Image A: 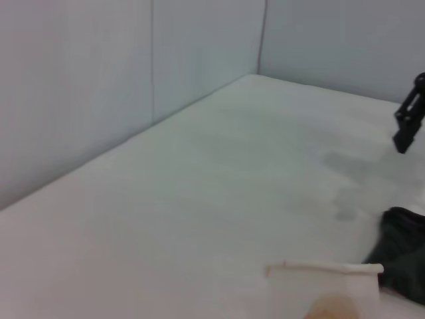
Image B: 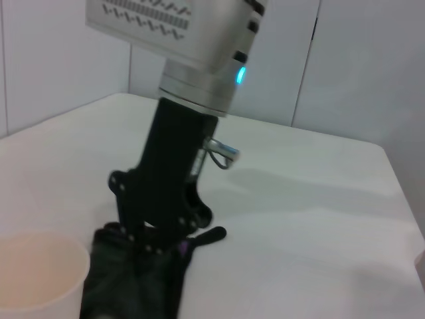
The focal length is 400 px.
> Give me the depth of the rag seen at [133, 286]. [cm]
34.5 cm
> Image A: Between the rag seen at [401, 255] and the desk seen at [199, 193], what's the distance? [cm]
20.6 cm
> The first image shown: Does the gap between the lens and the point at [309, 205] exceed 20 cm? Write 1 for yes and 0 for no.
1
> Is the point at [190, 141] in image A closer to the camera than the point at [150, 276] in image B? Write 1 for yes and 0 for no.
0
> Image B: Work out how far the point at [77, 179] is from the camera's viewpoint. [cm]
52.1 cm
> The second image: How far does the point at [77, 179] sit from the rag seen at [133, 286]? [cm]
22.1 cm
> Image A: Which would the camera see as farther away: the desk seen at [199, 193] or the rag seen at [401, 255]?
the desk
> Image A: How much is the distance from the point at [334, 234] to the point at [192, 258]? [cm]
14.5 cm
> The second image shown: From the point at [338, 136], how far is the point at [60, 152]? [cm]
56.8 cm
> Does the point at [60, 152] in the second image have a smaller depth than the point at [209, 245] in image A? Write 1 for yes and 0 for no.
0
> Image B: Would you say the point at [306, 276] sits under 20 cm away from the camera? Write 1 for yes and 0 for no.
0
